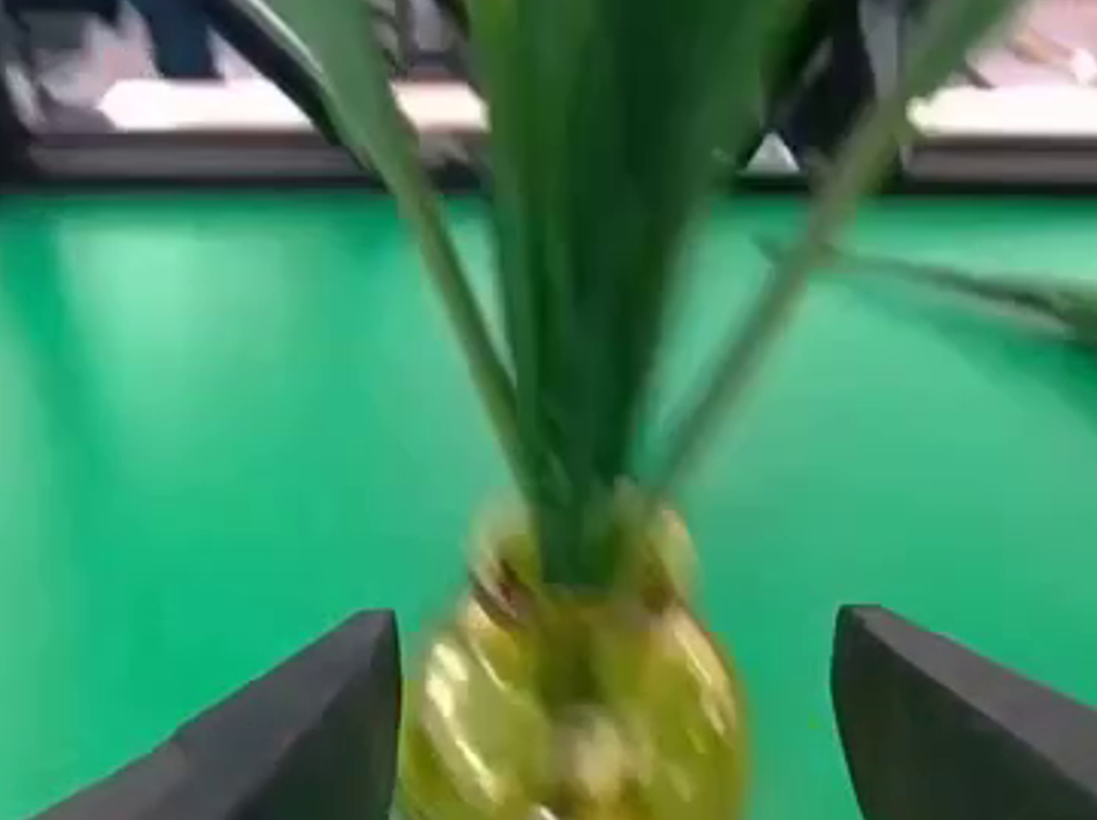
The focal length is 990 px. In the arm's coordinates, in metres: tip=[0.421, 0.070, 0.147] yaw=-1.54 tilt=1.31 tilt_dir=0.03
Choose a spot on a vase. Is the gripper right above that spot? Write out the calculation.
Vase: pixel (572, 757)
Where the gripper would land: below the image
Error right in the image ~ -0.004 m
Error up in the image ~ 0.014 m
Image right, in the arm's axes = (cos(yaw), sin(yaw)) = (cos(-1.54), sin(-1.54)) = (0.031, -1.000)
Image up, in the arm's axes = (-sin(yaw), cos(yaw)) = (1.000, 0.031)
Move = error right * image right + error up * image up = -0.004 * (0.031, -1.000) + 0.014 * (1.000, 0.031) = (0.014, 0.004) m
Goal = tip + move = (0.421, 0.070) + (0.014, 0.004) = (0.435, 0.074) m
Distance to move = sqrt(0.014**2 + 0.004**2) = 0.015 m
Lined up (within 0.02 m)? 0.015 < 0.02, so yes
